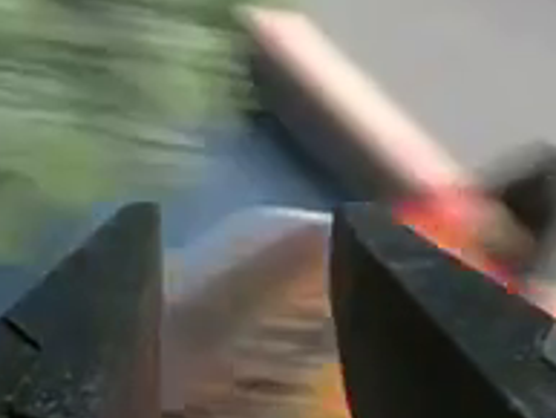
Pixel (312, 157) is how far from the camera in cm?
About 33.5 cm from the camera.

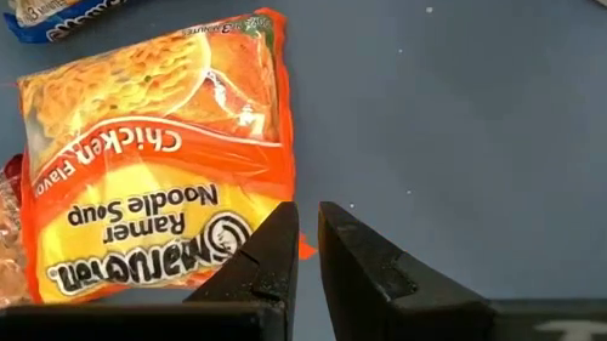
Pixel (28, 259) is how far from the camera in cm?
About 16.4 cm from the camera.

